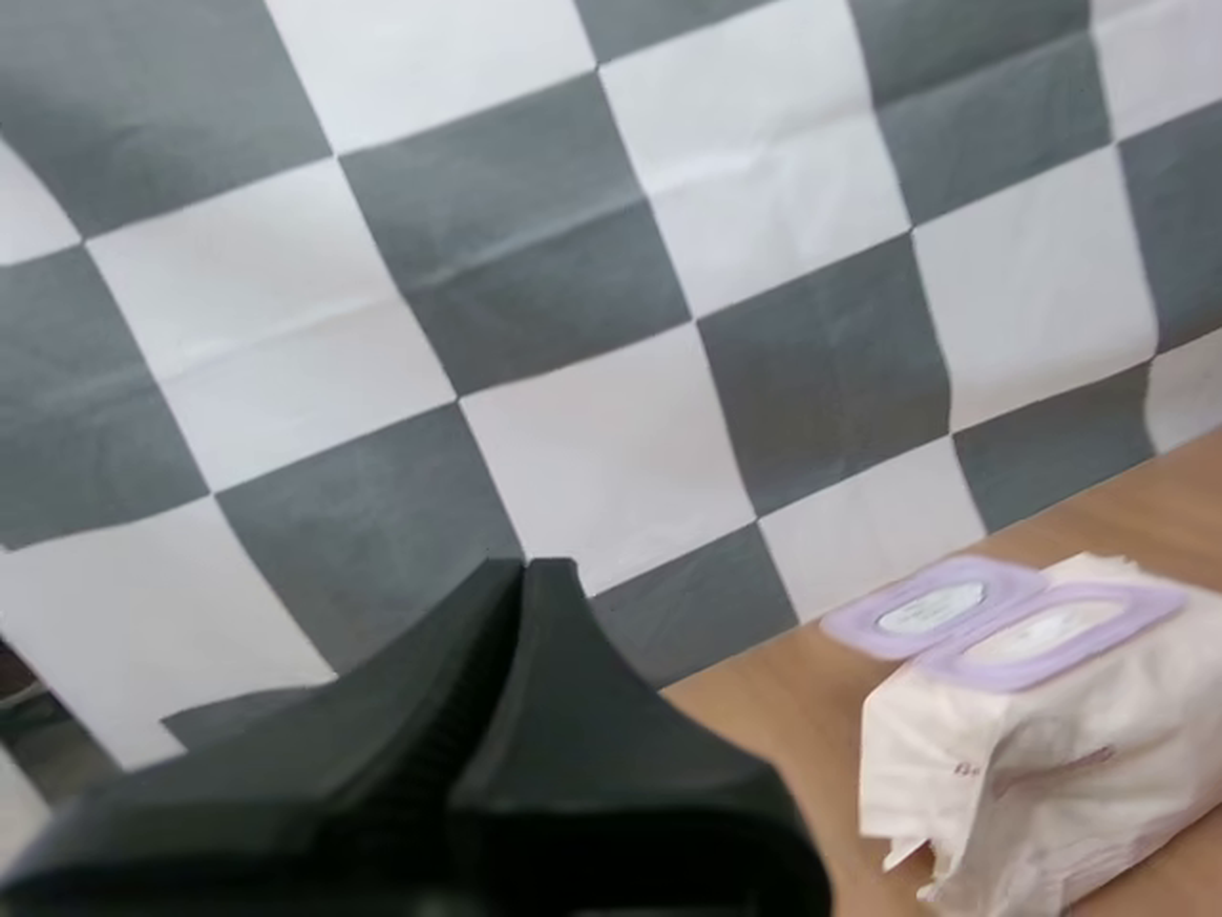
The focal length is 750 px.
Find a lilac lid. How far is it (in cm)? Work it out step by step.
Location: (957, 593)
Edges: (849, 645), (1019, 565)
Apparent size = sqrt((1019 - 849)^2 + (645 - 565)^2) = 188 px
Actual size ≈ 9.7 cm
Distance = focal length * actual size / apparent size = 750 * 9.7 / 188 = 38.7 cm
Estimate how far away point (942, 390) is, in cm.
51.6
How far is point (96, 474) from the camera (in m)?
0.429
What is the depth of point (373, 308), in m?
0.435
